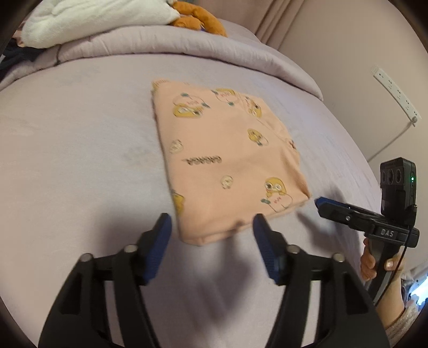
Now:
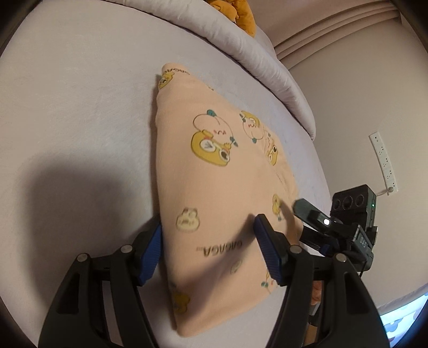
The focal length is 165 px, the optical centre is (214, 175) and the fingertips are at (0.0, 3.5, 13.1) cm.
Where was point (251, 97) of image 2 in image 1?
[231, 80]
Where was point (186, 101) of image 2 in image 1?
[167, 94]
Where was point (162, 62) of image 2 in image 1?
[150, 81]
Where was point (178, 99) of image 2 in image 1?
[162, 96]
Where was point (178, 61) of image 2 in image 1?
[162, 77]
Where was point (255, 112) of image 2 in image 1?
[232, 87]
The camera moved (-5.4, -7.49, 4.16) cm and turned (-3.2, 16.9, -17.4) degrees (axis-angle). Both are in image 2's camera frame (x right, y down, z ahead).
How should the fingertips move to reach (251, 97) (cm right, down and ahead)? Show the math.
Same point in image 1: (231, 80)
Lens distortion: too large to triangulate
Depth ≈ 27.3 cm
Right of the camera ≈ 6.7 cm
Down from the camera ≈ -14.3 cm
From the fingertips = (right, down, depth) - fingertips = (6.7, -14.3, 27.3) - (0.0, 3.5, 13.1) = (6.7, -17.8, 14.2) cm
Would closing now pinch that exact spot? no
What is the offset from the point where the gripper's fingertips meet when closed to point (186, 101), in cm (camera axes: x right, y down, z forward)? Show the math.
Same point in image 1: (167, 94)
Lens distortion: too large to triangulate
Depth ≈ 11.6 cm
Right of the camera ≈ -2.1 cm
Down from the camera ≈ -5.7 cm
From the fingertips = (right, down, depth) - fingertips = (-2.1, -5.7, 11.6) - (0.0, 3.5, 13.1) = (-2.1, -9.2, -1.5) cm
Would closing now pinch that exact spot? no
